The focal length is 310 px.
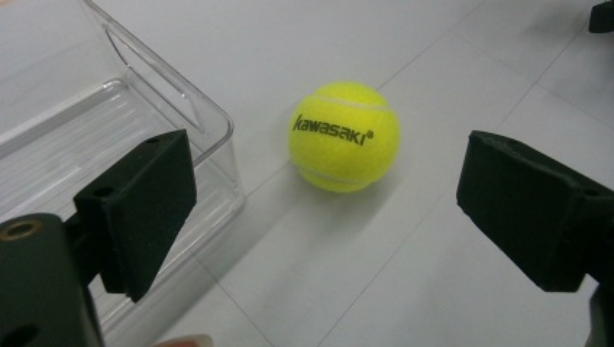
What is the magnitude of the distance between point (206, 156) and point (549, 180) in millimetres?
112

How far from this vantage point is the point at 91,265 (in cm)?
6.5

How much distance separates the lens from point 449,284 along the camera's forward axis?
0.186 meters

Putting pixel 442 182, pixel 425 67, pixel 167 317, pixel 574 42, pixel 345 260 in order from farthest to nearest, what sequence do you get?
pixel 574 42, pixel 425 67, pixel 442 182, pixel 345 260, pixel 167 317

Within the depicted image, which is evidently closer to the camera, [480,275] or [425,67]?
[480,275]

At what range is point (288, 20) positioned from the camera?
0.293m

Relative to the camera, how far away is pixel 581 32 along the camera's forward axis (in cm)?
32.4

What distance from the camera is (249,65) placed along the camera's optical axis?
260 mm

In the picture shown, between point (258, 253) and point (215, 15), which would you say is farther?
point (215, 15)

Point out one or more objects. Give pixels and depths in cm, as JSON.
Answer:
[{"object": "ball", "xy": [343, 135], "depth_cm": 16.1}]

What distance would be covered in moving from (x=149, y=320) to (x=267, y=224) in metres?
0.080

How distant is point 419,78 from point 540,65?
0.127m

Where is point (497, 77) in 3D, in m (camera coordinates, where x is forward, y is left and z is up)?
(0.279, -0.172, 0.086)

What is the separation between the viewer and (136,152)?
79 mm

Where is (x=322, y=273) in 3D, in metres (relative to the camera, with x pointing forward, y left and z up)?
(0.183, -0.010, -0.059)

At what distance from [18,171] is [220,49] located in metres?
0.168

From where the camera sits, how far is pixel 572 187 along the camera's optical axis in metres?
0.062

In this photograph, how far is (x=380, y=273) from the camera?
18.6 cm
